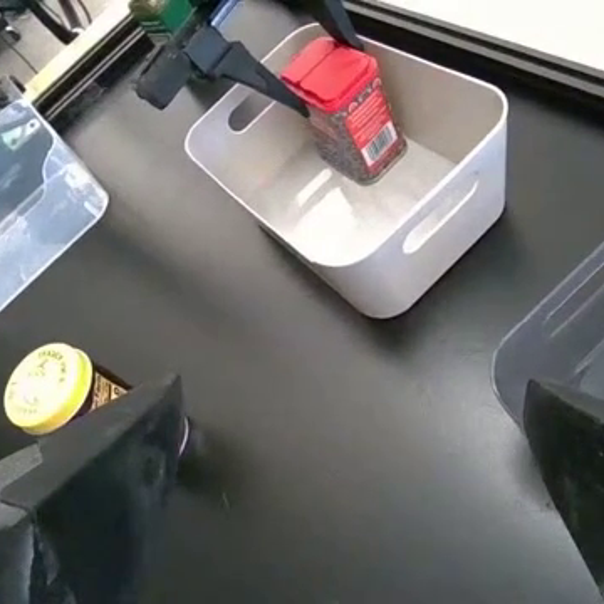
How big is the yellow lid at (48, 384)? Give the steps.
Physical span: about 4.9 cm
Edges: (26, 429), (68, 345)
Span in pixels = sqrt((68 - 26)^2 + (429 - 345)^2) = 94 px
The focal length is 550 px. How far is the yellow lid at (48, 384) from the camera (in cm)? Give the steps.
Distance from the camera = focal length * physical span / span in pixels = 550 * 4.9 / 94 = 28.7 cm
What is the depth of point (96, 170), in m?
0.596
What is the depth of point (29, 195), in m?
0.617
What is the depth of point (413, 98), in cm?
37.0
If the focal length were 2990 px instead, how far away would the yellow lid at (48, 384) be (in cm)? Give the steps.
Distance from the camera = focal length * physical span / span in pixels = 2990 * 4.9 / 94 = 155.9 cm
